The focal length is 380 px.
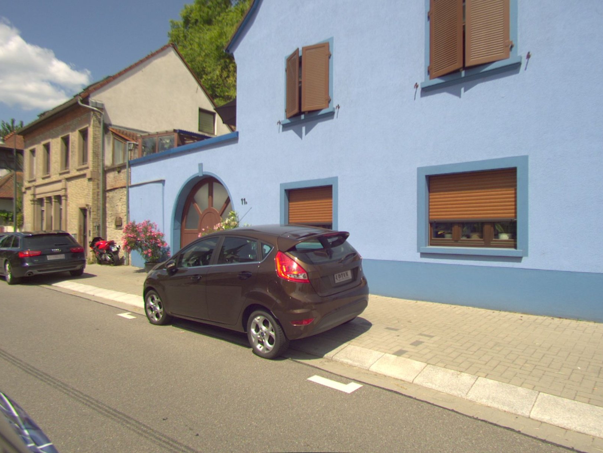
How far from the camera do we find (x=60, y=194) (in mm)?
18403

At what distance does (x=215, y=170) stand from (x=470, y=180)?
7233 mm

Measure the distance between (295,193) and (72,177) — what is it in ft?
44.5

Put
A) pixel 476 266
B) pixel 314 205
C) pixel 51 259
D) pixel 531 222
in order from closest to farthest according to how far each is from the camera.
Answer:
pixel 531 222, pixel 476 266, pixel 314 205, pixel 51 259

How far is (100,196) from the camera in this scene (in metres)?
16.5

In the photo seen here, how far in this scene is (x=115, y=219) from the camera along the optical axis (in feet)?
51.8

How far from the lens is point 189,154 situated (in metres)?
12.1

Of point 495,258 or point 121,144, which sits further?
point 121,144

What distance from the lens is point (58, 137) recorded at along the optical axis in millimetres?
19036

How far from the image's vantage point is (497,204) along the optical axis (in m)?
6.04

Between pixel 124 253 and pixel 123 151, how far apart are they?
4262mm

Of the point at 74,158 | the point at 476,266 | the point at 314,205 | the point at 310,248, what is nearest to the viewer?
the point at 310,248

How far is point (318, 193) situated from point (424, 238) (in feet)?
9.23

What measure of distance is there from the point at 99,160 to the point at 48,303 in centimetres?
1026

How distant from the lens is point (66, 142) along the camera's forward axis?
18.7 m

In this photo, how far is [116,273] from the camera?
13.0m

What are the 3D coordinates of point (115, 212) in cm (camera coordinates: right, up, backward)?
(-765, 56, -1579)

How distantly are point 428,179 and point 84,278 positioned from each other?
1046cm

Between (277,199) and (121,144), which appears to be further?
(121,144)

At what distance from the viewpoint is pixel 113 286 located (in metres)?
9.94

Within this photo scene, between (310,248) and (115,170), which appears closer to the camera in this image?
(310,248)

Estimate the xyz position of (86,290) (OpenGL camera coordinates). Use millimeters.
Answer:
(-5307, -1528, -9489)

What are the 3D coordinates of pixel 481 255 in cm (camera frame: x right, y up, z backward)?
(295, -46, -604)
